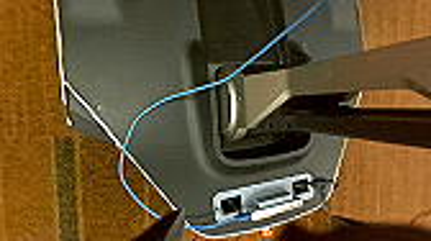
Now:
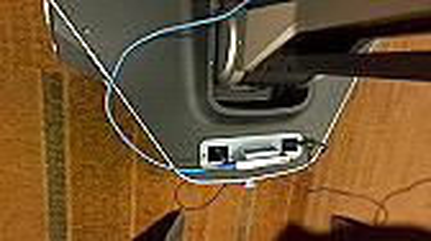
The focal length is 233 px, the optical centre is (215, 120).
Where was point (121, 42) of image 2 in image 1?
[131, 112]
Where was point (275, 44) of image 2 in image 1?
[272, 106]
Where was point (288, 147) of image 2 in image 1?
[300, 188]
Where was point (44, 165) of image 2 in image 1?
[57, 230]
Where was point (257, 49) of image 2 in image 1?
[257, 111]
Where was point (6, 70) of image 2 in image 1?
[21, 141]
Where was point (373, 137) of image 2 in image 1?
[383, 159]
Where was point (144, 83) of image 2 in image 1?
[154, 147]
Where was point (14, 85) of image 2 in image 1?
[28, 154]
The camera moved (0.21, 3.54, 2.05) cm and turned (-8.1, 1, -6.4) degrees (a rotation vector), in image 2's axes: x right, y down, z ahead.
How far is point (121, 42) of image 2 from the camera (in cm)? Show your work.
Match in image 1: (131, 112)
Lens distortion: small
Without the rotation = (131, 112) rotated by (8.1, -1, 6.4) degrees = (128, 69)
Shift in y = 69 − 42 = 27 px
Pixels from centre = 69 − 120 = -51 px
Depth = (focal length × move down − pixels from centre × move ahead) / shift = (233 × 3.54 − (-51) × 2.05) / 27 = (824.82 − (-104.55)) / 27 = 929.37 / 27 = 34.4 cm
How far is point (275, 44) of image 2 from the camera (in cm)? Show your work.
Match in image 1: (272, 106)
Lens distortion: small
Without the rotation = (272, 106) rotated by (8.1, -1, 6.4) degrees = (272, 79)
Shift in y = 79 − 44 = 35 px
Pixels from centre = 79 − 120 = -41 px
Depth = (focal length × move down − pixels from centre × move ahead) / shift = (233 × 3.54 − (-41) × 2.05) / 35 = (824.82 − (-84.05)) / 35 = 908.87 / 35 = 26.0 cm
